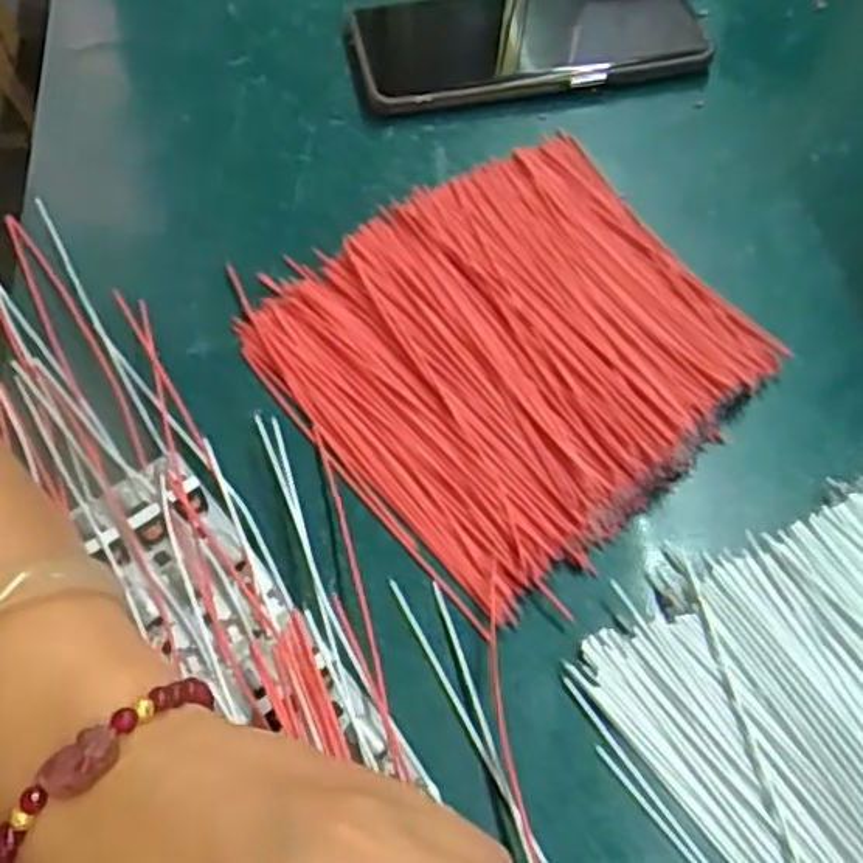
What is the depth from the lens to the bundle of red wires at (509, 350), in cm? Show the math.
Opposite edges: (364, 222), (643, 506)
Actual span across the line of sight ~ 14.7 cm
Span in pixels = sqrt((643 - 364)**2 + (506 - 222)**2) = 398 px
Focal length ~ 920 px
Distance from the camera = focal length * actual span / span in pixels = 920 * 14.7 / 398 = 34.0 cm
